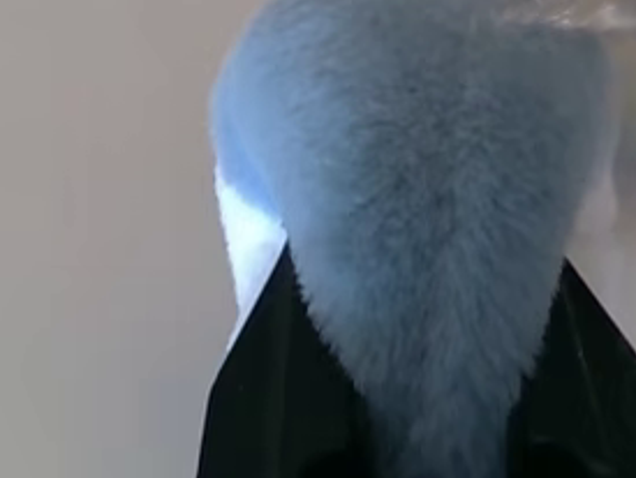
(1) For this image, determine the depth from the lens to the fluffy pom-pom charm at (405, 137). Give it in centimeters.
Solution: 9.7
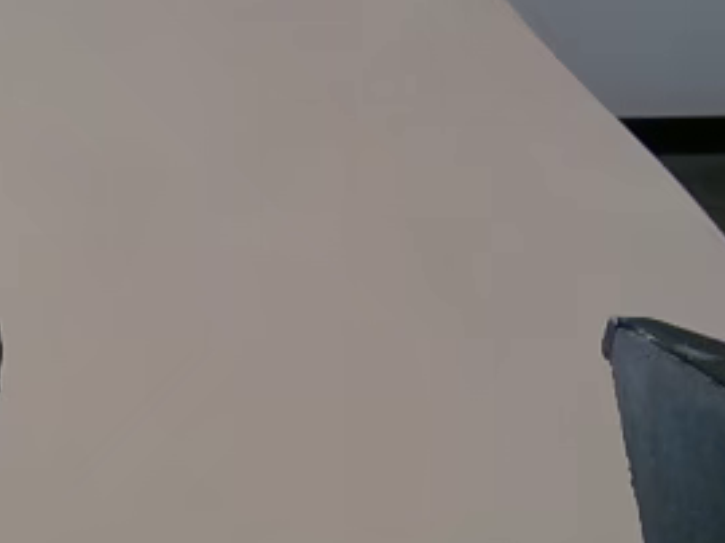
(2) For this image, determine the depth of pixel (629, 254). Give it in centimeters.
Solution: 30.3
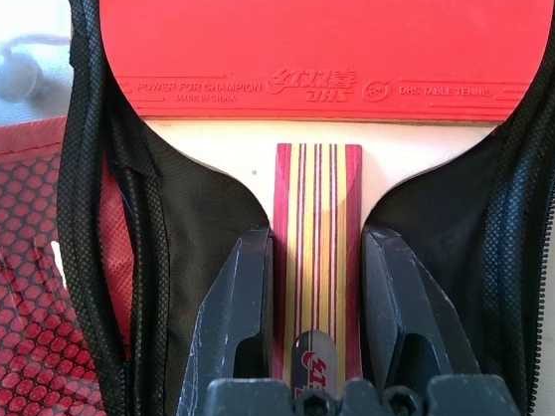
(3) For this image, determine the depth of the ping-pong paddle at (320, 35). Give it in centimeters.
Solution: 12.4
